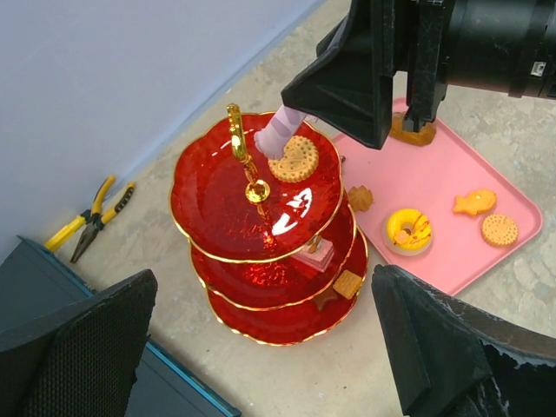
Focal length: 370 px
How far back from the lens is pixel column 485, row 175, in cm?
The depth is 56cm.

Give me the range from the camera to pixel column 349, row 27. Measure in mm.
It's about 175mm away.

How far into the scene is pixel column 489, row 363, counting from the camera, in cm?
Roughly 7cm.

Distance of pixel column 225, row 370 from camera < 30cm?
no

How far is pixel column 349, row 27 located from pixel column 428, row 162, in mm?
My estimate is 456mm.

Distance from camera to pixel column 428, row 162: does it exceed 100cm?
no

